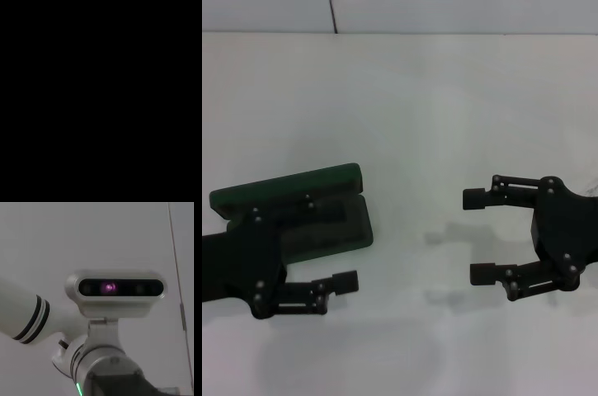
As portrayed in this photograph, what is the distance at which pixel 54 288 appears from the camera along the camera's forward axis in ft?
2.562

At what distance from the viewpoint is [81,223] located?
767mm

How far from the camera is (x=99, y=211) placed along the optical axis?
30.01 inches

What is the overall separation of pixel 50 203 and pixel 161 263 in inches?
7.97

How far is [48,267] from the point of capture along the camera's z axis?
778mm

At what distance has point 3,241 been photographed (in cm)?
77.9

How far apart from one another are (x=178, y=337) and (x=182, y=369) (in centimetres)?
5.3

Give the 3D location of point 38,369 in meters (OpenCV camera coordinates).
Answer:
(-0.096, 0.116, 0.790)

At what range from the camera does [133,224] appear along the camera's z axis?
76.0 cm

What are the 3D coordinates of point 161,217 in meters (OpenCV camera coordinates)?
(0.102, -0.130, 0.754)

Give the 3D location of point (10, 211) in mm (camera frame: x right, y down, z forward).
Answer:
(-140, -141, 773)

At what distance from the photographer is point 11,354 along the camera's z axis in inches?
31.15

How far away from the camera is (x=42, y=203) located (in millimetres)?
768

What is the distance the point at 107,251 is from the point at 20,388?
269 mm

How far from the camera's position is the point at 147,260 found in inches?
30.11
